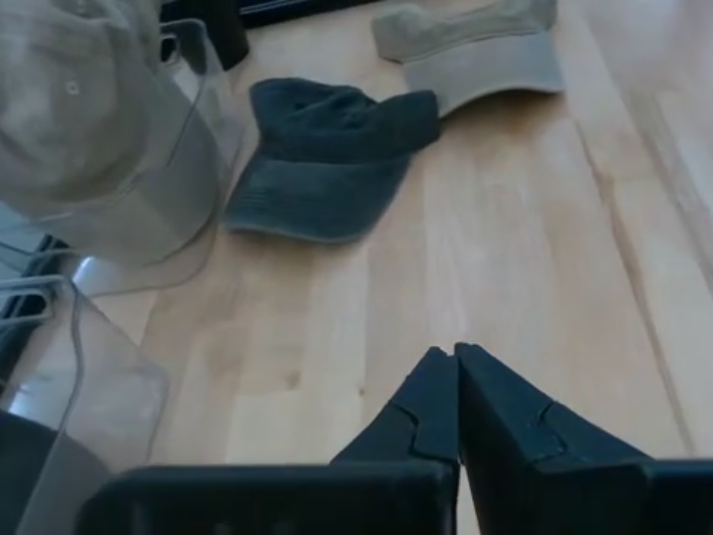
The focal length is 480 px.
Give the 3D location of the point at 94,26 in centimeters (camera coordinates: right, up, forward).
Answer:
(-17.4, 16.1, 33.9)

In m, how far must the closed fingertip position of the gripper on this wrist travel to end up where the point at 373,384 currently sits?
0.226

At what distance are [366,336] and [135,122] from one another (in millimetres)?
235

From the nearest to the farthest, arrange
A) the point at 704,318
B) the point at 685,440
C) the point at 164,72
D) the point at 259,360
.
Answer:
the point at 685,440, the point at 704,318, the point at 259,360, the point at 164,72

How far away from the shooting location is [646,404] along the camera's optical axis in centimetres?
26.7

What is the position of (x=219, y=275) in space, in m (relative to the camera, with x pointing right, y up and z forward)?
(-0.117, -0.007, 0.427)

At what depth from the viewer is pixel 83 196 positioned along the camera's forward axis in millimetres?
386

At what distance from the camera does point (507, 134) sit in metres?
0.435

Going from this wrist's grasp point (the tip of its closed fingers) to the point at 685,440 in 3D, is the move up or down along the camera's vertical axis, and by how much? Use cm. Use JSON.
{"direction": "down", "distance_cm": 7.7}

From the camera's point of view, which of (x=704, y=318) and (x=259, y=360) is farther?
(x=259, y=360)

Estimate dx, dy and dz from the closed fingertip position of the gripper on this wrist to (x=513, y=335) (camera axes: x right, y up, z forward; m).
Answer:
(0.085, -0.026, 0.210)

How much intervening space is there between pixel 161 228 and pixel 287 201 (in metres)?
0.104

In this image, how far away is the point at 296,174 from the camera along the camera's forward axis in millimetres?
415

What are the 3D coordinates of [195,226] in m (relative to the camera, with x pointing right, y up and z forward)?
(-0.143, 0.036, 0.447)

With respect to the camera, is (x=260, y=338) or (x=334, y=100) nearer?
(x=260, y=338)

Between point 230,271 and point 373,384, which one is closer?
point 373,384

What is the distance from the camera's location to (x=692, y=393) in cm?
26.2

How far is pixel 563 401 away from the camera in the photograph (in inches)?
11.11

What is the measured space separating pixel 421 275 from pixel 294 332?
105 millimetres

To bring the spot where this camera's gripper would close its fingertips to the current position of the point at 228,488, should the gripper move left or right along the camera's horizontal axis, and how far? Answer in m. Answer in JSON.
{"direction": "left", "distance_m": 0.031}

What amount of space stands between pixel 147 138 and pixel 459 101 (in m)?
0.267

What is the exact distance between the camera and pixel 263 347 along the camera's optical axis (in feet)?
1.214

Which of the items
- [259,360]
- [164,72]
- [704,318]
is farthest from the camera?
[164,72]

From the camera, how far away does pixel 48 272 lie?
47.7 centimetres

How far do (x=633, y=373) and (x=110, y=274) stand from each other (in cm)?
43.9

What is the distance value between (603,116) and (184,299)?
0.403m

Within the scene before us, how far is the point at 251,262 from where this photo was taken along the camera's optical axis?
1.399ft
